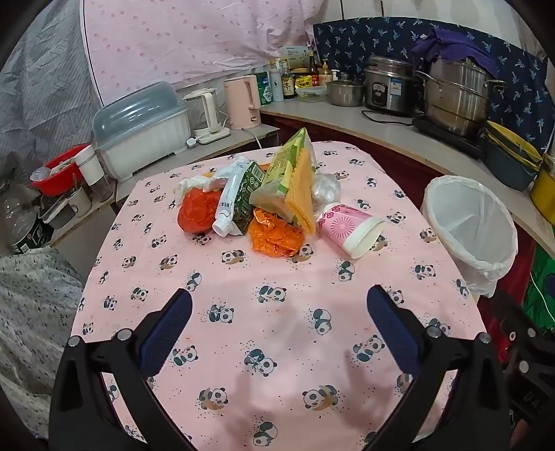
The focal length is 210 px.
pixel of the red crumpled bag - <197, 211>
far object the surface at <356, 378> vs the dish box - The dish box
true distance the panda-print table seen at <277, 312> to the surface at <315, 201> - 7.1 inches
